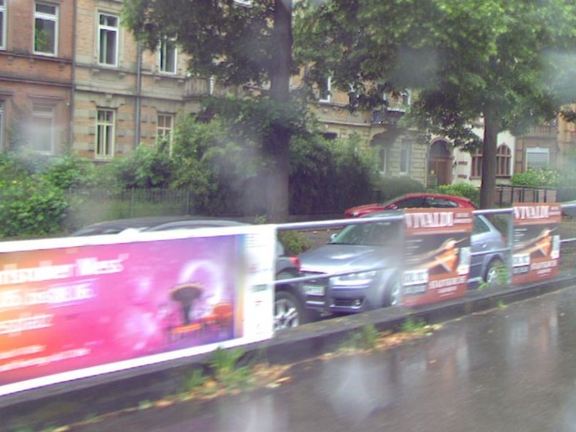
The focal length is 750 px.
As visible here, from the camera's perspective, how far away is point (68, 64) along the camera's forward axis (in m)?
27.6

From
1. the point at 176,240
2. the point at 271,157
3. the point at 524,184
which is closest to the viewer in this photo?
the point at 176,240

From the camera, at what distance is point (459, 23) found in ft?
42.6

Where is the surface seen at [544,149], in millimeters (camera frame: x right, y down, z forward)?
(18411, -4701, 55708)

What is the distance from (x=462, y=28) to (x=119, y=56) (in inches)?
745

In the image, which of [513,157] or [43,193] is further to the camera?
[513,157]

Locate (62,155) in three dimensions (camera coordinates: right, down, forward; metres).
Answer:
(-8.50, -2.20, 27.52)

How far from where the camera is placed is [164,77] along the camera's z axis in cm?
3099

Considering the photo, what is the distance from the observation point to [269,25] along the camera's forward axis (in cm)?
1760

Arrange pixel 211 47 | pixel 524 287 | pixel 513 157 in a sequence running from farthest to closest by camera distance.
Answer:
pixel 513 157, pixel 211 47, pixel 524 287

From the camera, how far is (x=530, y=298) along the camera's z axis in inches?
310

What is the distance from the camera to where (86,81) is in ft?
92.8

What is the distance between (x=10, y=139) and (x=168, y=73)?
7.58m

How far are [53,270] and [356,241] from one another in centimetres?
697

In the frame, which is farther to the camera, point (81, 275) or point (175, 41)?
point (175, 41)

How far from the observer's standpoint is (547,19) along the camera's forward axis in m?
15.6

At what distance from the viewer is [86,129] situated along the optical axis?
28.4 m

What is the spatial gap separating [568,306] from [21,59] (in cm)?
2306

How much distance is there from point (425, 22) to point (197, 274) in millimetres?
9703

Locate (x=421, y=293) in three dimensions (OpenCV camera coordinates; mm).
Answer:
(1177, 659, 6853)

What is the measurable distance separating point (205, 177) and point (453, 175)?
93.7 ft

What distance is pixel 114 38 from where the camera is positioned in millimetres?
29283

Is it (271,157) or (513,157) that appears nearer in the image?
(271,157)
